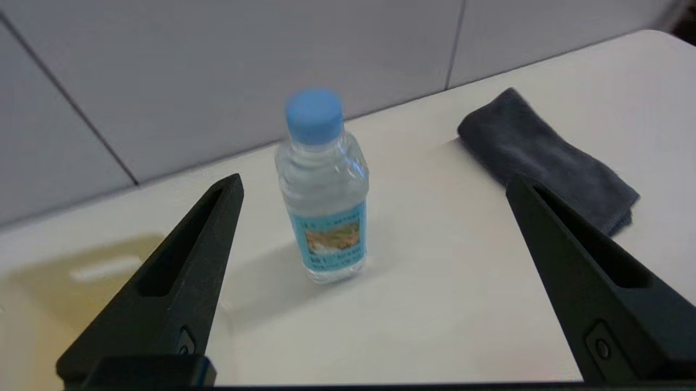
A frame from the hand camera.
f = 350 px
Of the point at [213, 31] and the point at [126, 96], the point at [126, 96] is lower.
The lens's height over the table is 11.8 in.
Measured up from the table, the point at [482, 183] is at 0.0 in.
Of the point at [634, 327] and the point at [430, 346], the point at [634, 327] is higher.
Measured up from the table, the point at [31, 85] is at 5.5 in.
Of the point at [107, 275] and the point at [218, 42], the point at [107, 275] is lower.
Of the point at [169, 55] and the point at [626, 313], the point at [169, 55] is lower.
